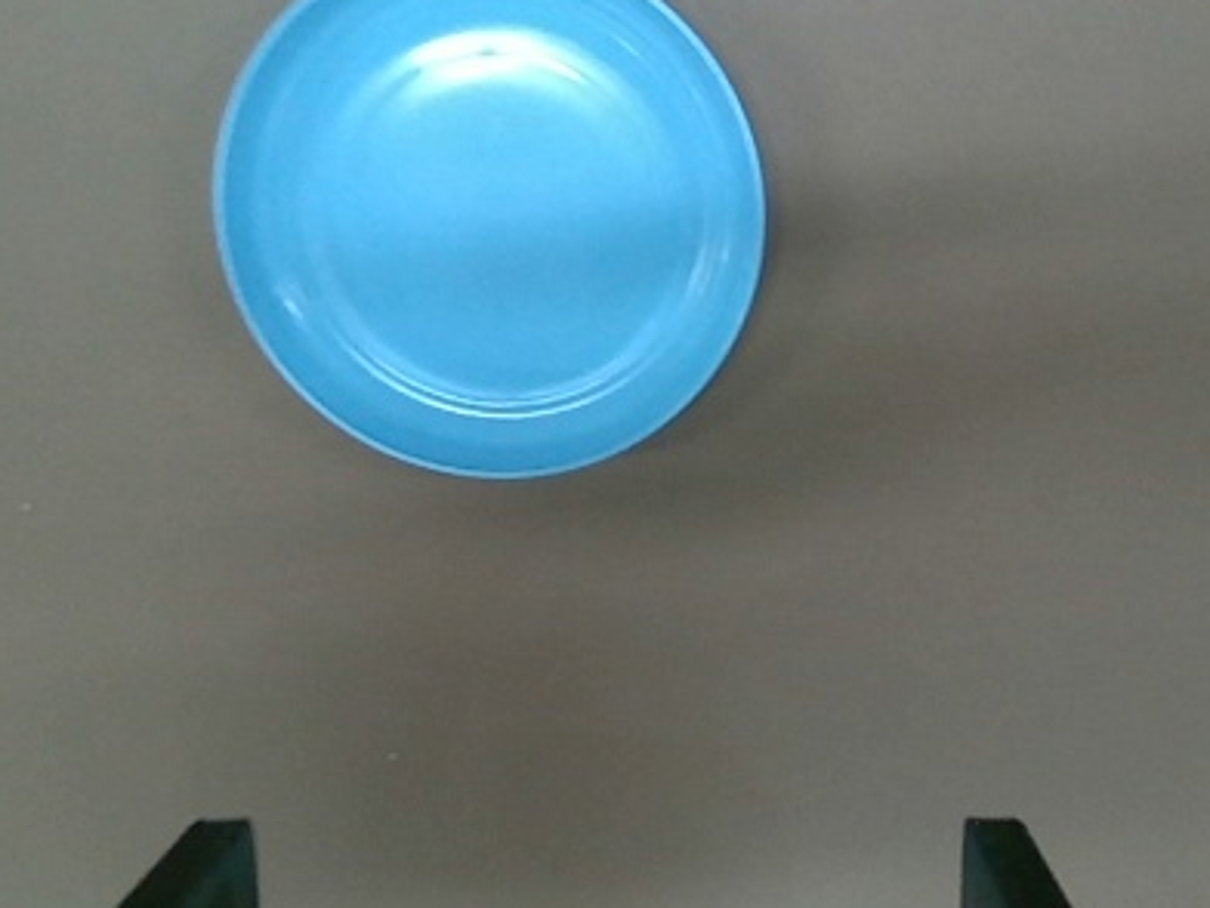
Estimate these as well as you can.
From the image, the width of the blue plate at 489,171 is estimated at 7.8 inches.
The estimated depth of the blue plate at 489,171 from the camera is 17.4 inches.
